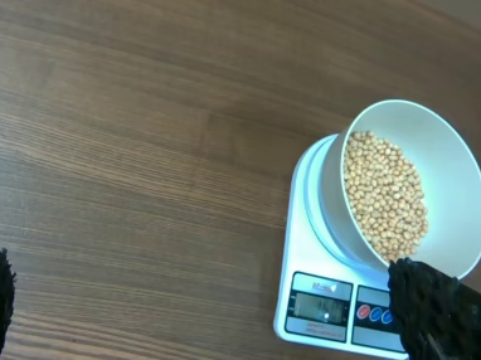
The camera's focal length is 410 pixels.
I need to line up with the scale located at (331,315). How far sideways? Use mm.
115 millimetres to the right

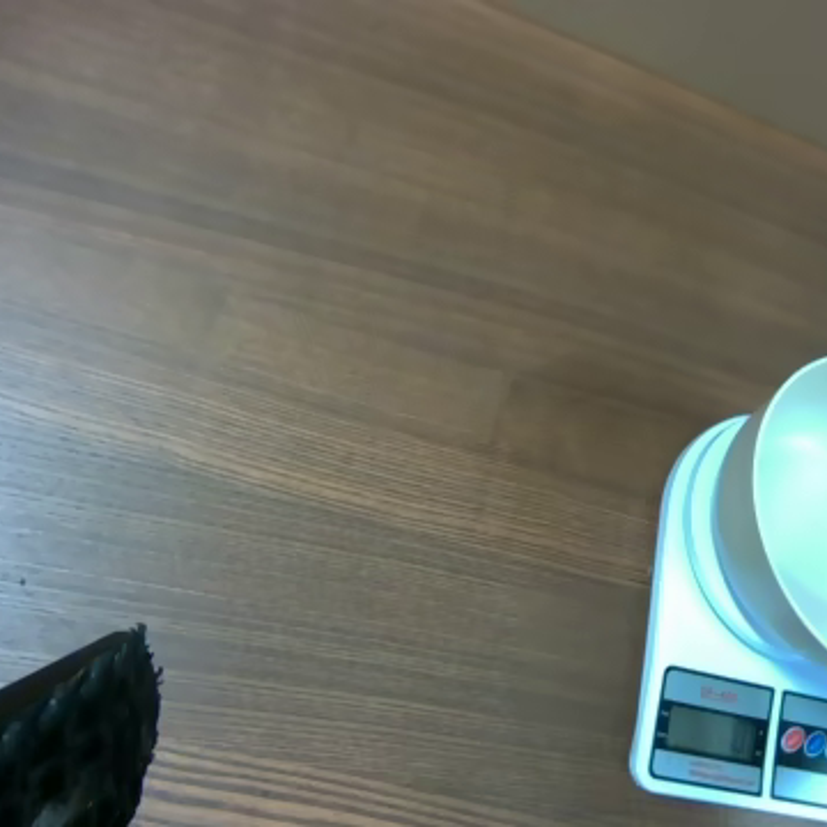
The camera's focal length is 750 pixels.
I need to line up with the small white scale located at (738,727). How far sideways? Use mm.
116 millimetres to the right

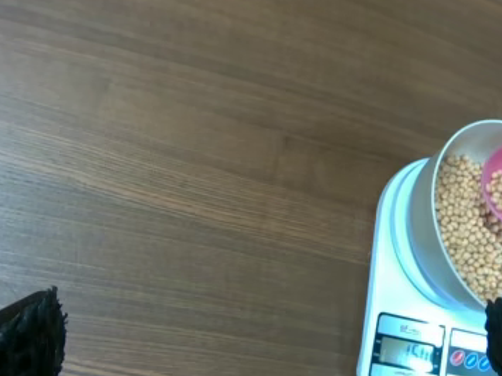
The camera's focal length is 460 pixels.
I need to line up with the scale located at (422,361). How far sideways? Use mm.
115 millimetres to the right

